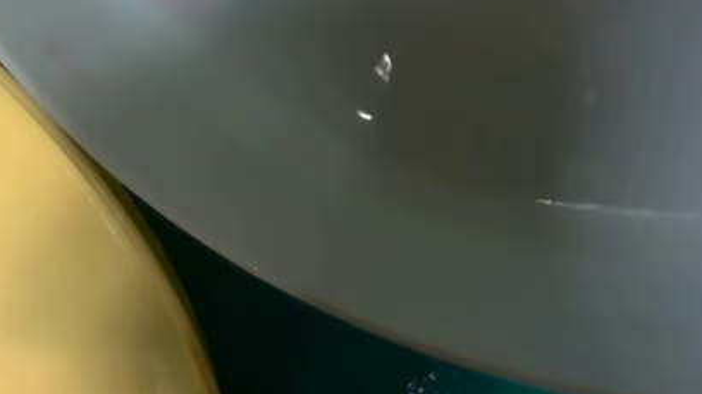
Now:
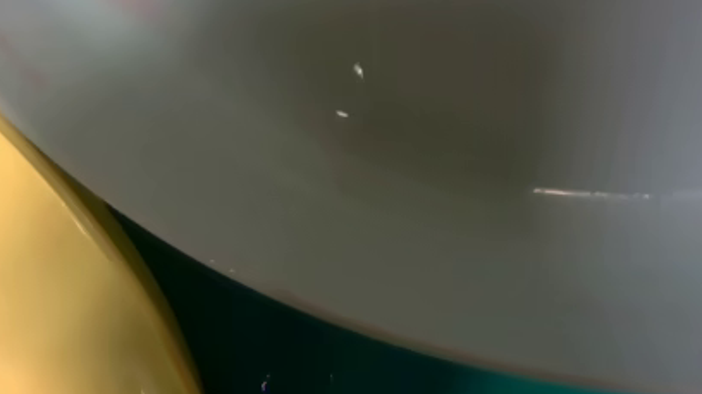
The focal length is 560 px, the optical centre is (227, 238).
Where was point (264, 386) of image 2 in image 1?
[303, 389]
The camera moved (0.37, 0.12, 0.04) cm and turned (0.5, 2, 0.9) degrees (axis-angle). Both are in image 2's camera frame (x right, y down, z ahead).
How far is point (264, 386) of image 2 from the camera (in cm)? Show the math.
In image 1: (303, 389)
Lens distortion: small
Without the rotation = (303, 389) rotated by (-0.5, -2, -0.9) degrees = (286, 393)
Parallax in x = 286 - 264 = 22 px
Pixels from centre = 286 - 227 = 59 px
Depth = (focal length * move right - pixels from centre * move ahead) / parallax = (560 * 0.37 - 59 * 0.04) / 22 = (207.2 - 2.36) / 22 = 204.84 / 22 = 9.3 cm
